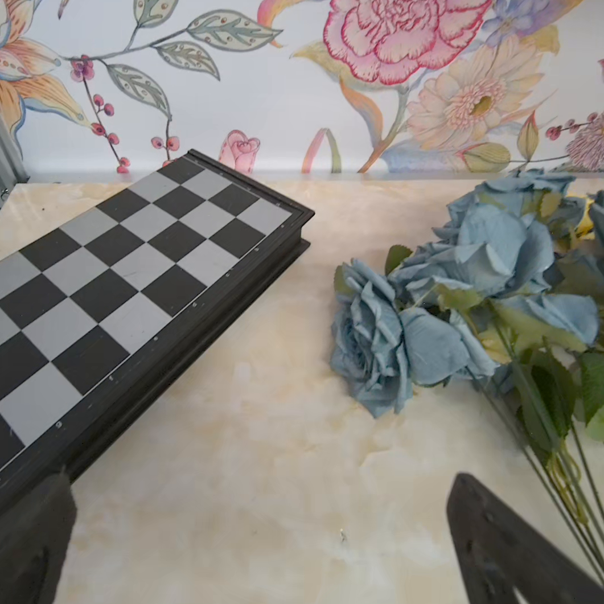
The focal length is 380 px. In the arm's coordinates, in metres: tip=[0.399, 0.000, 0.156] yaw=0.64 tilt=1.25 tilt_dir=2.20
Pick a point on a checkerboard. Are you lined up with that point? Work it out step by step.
Checkerboard: at (11, 361)
Going straight down, the gripper lands at: (257, 594)
Gap right in the image ≈ -0.155 m
Gap up in the image ≈ 0.104 m
Image right, in the arm's axes = (cos(yaw), sin(yaw)) = (cos(0.64), sin(0.64)) = (0.802, 0.597)
Image up, in the arm's axes = (-sin(yaw), cos(yaw)) = (-0.597, 0.802)
Move = gap right × image right + gap up × image up = -0.155 × (0.802, 0.597) + 0.104 × (-0.597, 0.802) = (-0.186, -0.009) m
Goal = tip + move = (0.399, 0.000) + (-0.186, -0.009) = (0.213, -0.009) m
Distance to move = √((-0.186)² + (-0.009)²) = 0.186 m
Lined up (within 0.02 m)? 0.186 ≥ 0.02, so no
